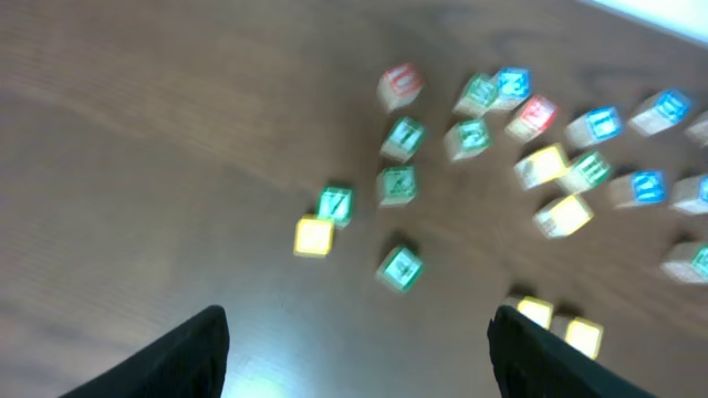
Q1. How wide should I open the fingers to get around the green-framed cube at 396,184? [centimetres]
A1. 3.6 centimetres

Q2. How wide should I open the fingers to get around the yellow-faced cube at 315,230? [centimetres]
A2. 3.3 centimetres

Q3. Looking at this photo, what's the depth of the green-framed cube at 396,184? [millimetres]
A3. 345 millimetres

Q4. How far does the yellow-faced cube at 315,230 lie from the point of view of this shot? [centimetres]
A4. 33.1 centimetres

